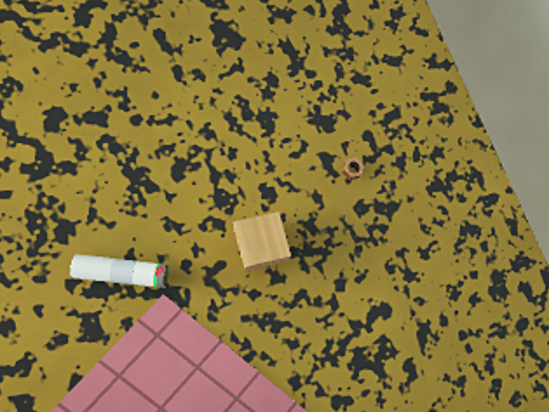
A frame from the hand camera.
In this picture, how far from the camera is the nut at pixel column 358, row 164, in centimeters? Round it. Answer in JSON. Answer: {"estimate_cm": 33}
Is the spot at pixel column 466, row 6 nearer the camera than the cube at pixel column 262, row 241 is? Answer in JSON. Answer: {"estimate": false}
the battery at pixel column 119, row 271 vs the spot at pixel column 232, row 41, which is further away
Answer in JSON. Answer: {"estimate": "spot at pixel column 232, row 41"}
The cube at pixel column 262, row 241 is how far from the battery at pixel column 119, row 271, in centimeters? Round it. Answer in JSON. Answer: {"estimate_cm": 8}
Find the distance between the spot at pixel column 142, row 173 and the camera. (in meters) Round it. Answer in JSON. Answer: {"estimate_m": 0.33}
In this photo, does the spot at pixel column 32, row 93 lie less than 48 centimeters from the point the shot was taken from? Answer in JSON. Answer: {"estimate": true}
